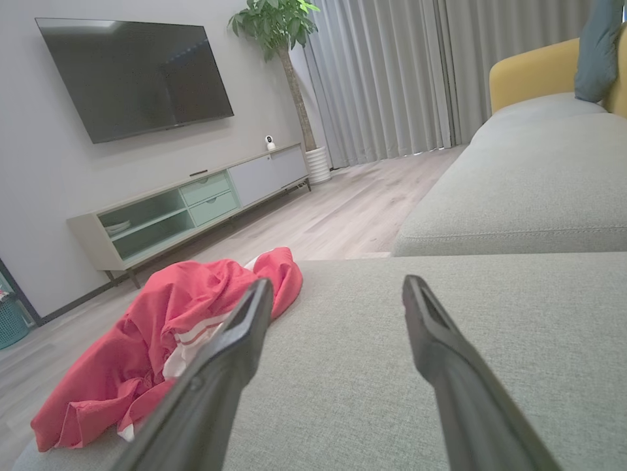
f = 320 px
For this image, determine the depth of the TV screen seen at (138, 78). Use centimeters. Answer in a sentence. The TV screen seen at (138, 78) sits 237 centimetres from the camera.
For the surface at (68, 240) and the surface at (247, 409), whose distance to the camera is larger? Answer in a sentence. Between the surface at (68, 240) and the surface at (247, 409), the greater distance from the camera belongs to the surface at (68, 240).
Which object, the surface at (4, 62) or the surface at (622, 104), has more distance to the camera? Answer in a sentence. Of the surface at (4, 62) and the surface at (622, 104), the one farther from the camera is the surface at (4, 62).
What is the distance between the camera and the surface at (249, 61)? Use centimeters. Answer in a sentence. The camera is separated from the surface at (249, 61) by 335 centimetres.
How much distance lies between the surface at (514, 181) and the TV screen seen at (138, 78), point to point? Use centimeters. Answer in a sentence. A string stretched from the surface at (514, 181) to the TV screen seen at (138, 78) would measure 257 centimetres.
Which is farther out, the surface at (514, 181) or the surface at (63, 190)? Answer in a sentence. Depth comparison of the surface at (514, 181) and the surface at (63, 190): the farther is the surface at (63, 190).
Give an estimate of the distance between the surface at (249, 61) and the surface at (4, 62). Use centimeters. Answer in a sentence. The vector from the surface at (249, 61) to the surface at (4, 62) has a length of 198 centimetres.
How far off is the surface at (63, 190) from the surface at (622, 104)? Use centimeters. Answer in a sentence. The 3D distance between the surface at (622, 104) and the surface at (63, 190) comes to 289 centimetres.
